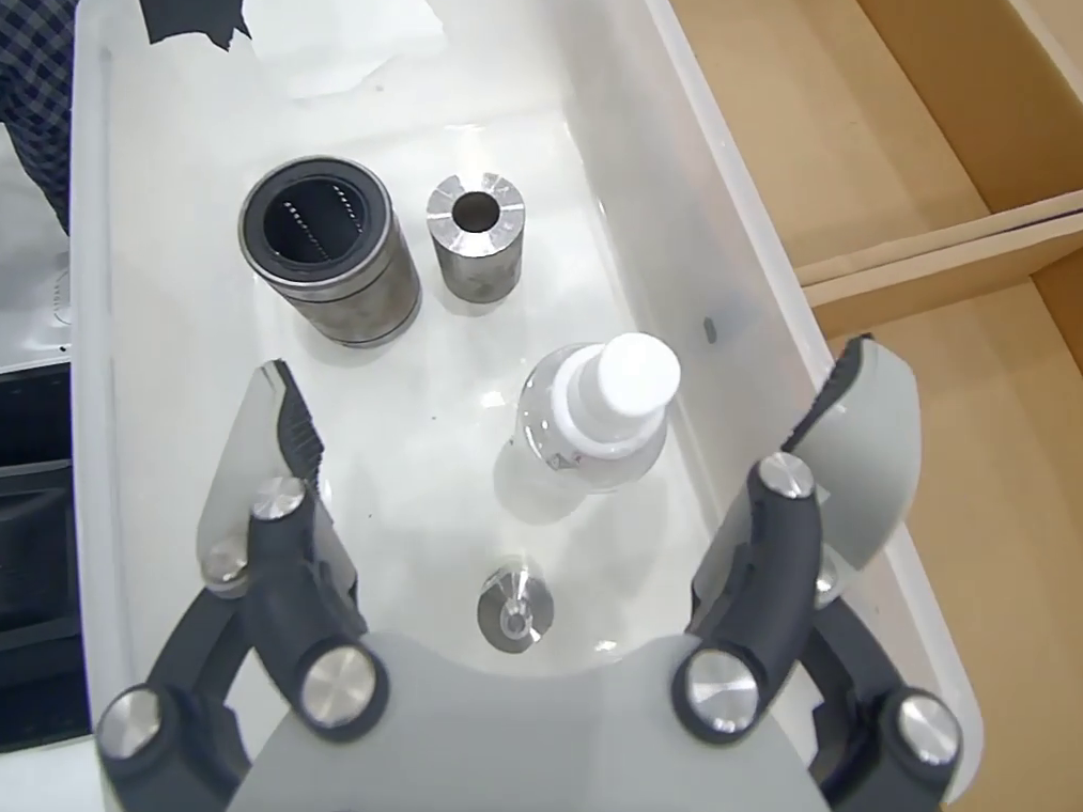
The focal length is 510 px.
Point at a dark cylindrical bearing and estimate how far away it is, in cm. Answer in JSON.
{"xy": [321, 234], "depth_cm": 20.1}
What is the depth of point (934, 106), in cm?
28.6
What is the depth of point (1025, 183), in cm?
25.1
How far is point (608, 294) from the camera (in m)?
0.245
